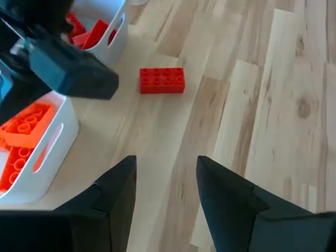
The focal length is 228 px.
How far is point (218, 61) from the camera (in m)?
0.353
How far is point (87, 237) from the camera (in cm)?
4.1
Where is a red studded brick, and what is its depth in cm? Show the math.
Position in the image: (161, 81)
Edge pixels: (138, 81), (185, 79)
Size in the image = √((185 − 138)² + (81 − 79)²) = 47 px
True size ≈ 6.4 cm
Depth = focal length × true size ÷ size in the image = 228 × 6.4 ÷ 47 = 31.0 cm
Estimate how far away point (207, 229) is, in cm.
25.7
